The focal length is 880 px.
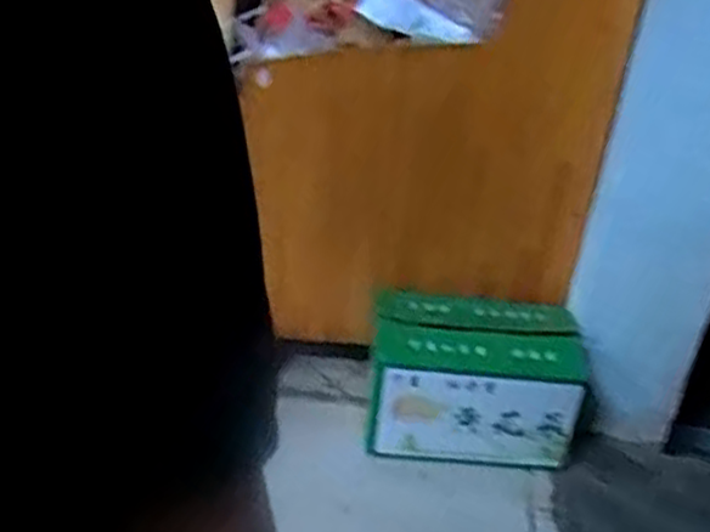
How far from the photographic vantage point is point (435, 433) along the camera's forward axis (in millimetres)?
1792

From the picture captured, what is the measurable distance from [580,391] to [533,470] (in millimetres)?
214

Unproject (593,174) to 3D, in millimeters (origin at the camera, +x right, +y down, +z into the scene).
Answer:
(505, -194, 1844)

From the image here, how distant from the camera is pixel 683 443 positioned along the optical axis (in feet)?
7.896

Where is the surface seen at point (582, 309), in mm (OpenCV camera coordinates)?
(614, 116, 2351)

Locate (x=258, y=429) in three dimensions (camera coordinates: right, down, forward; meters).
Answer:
(-0.035, 0.060, 0.323)

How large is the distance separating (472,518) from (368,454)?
0.251 metres

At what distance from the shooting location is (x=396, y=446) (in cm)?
181.8

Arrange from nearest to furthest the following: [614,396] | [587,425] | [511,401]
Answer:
[511,401], [587,425], [614,396]

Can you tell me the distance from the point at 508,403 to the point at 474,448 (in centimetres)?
13.4

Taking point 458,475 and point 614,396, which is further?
point 614,396

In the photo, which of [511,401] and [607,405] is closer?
[511,401]

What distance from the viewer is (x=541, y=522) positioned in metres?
1.746

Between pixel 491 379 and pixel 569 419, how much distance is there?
189 mm

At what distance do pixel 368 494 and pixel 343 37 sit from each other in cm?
98.9

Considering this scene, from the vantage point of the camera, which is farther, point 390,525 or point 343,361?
point 343,361

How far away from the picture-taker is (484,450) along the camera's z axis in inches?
71.70

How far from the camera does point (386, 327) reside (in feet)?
5.885

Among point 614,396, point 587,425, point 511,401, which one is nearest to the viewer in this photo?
point 511,401

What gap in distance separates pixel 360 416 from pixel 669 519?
26.48 inches

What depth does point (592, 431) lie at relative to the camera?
1946 mm

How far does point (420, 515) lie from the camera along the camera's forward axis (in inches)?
69.43

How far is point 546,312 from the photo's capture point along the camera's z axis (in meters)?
1.906
